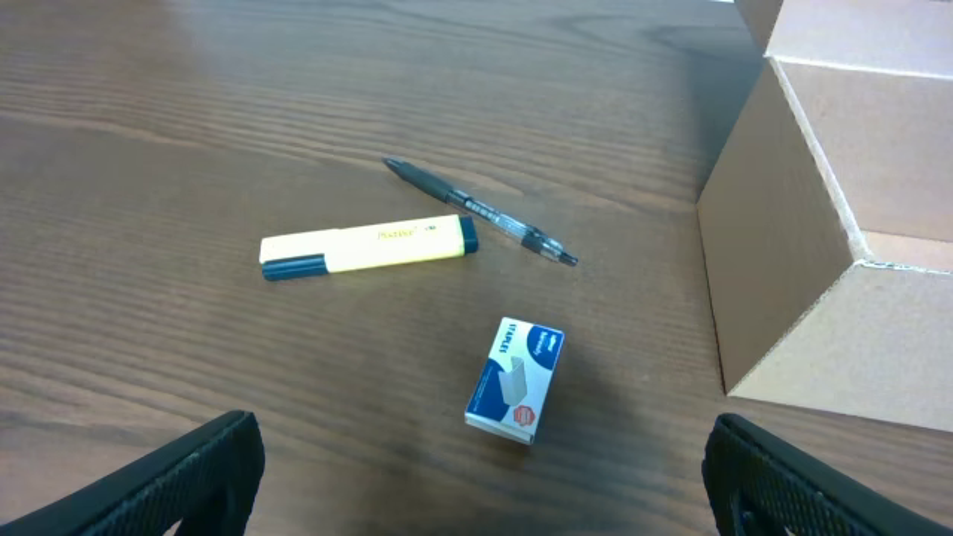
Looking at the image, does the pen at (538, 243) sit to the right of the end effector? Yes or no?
Yes.
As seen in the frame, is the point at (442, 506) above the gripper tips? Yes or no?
No.
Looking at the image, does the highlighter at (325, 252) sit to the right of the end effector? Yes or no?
No.
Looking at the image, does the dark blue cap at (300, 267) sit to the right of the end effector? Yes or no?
No.
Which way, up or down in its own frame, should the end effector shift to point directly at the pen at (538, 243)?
For pointing at the pen at (538, 243), the required vertical shift in the end effector's frame is down.
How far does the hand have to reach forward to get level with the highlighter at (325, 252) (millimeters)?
Looking down the gripper's axis, the fingertips are behind the highlighter at (325, 252) by 164 millimeters.
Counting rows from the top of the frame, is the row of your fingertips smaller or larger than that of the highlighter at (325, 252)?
The row number is larger for the fingertips.
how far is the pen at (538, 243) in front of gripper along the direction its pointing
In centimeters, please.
Moving straight along its axis, the tool tip reaches the level of the pen at (538, 243) after 18.4 centimeters.
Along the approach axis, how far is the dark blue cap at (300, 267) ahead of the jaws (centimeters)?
To be level with the dark blue cap at (300, 267), the gripper must still advance 16.0 centimeters.
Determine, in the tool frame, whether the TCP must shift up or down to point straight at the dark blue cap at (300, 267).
In gripper coordinates, the vertical direction toward the dark blue cap at (300, 267) is down.
